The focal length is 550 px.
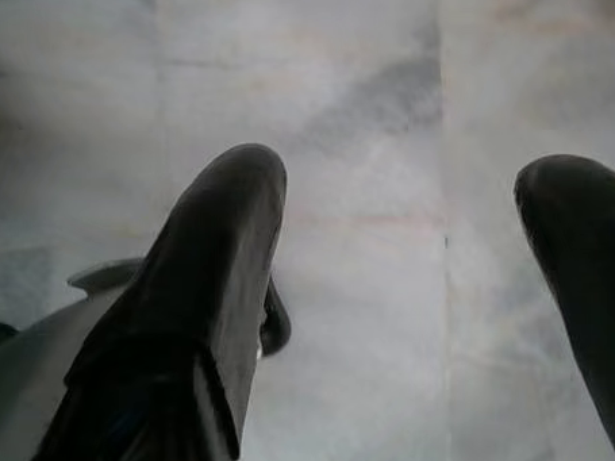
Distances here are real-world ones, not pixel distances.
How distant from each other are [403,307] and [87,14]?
1.592ft

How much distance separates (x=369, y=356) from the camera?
645 millimetres

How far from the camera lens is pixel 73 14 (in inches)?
23.31

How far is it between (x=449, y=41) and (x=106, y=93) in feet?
1.285

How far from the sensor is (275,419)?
64.8cm

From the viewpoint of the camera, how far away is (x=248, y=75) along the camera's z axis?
1.986 ft

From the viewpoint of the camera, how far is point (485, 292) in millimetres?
644

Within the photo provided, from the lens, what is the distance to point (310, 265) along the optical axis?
2.072 ft

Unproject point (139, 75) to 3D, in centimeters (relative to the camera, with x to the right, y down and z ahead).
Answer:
(-18.6, -17.3, 60.2)

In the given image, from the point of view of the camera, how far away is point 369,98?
613 mm

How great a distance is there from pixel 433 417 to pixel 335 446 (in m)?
0.119

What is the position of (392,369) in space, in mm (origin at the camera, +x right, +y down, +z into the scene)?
(100, 161, 648)

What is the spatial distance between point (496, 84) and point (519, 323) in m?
0.282

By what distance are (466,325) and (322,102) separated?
0.309m

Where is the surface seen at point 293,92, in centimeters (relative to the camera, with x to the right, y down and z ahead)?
(-1.5, -15.6, 60.9)

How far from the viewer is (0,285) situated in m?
0.625

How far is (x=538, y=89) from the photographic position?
61.8 cm

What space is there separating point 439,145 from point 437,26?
136 millimetres
